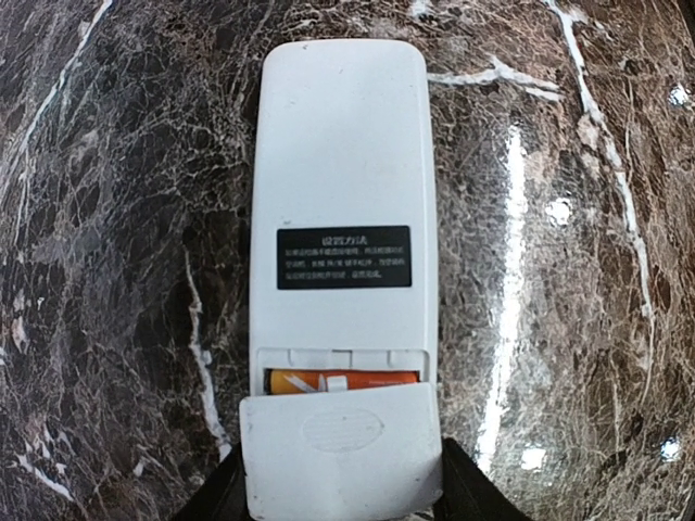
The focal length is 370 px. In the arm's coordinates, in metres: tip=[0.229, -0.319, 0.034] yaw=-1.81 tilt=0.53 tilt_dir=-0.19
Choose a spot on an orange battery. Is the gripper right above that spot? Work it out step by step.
Orange battery: pixel (286, 382)
Where the gripper would land: (347, 459)
Error right in the image ≈ -0.017 m
Error up in the image ≈ 0.020 m
Image right, in the arm's axes = (cos(yaw), sin(yaw)) = (cos(-1.81), sin(-1.81)) = (-0.237, -0.972)
Image up, in the arm's axes = (-sin(yaw), cos(yaw)) = (0.972, -0.237)
Move = error right × image right + error up × image up = -0.017 × (-0.237, -0.972) + 0.020 × (0.972, -0.237) = (0.023, 0.012) m
Target = tip + move = (0.229, -0.319) + (0.023, 0.012) = (0.252, -0.307) m
Distance to move = √(0.023² + 0.012²) = 0.026 m
Lined up (within 0.02 m)? 0.026 ≥ 0.02, so no
